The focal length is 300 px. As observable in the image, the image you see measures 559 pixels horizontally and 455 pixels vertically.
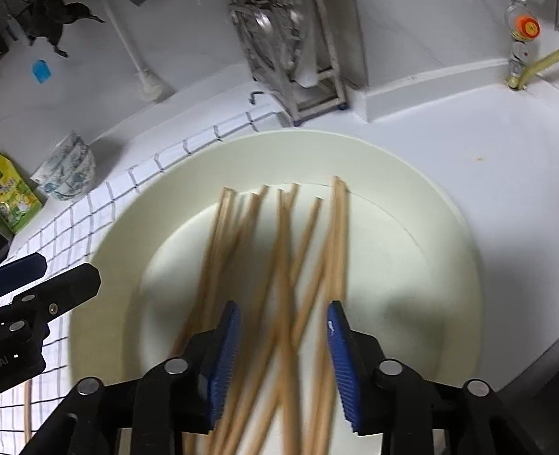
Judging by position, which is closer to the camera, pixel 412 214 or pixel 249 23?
pixel 412 214

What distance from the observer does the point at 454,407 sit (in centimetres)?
6.2

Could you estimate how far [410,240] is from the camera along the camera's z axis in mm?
211

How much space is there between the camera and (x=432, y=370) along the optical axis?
0.151 metres

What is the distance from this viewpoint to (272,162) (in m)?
0.265

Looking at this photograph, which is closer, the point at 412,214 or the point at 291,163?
the point at 412,214

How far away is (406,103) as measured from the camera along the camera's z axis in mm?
342

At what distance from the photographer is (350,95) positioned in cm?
35.4

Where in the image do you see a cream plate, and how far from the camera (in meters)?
[424,214], 0.187 meters

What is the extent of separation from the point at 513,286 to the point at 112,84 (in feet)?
2.111

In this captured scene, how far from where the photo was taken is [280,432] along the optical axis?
153 millimetres

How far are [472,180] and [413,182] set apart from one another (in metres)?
0.128

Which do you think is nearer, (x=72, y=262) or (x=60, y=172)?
(x=72, y=262)

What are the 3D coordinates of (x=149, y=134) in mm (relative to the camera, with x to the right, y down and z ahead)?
(-248, -181, 509)

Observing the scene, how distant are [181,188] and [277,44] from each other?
7.77 inches

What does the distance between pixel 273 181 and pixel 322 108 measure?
0.525ft

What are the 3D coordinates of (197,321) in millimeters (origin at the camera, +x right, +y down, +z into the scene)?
(-65, 73, 217)

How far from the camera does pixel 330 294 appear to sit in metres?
0.202
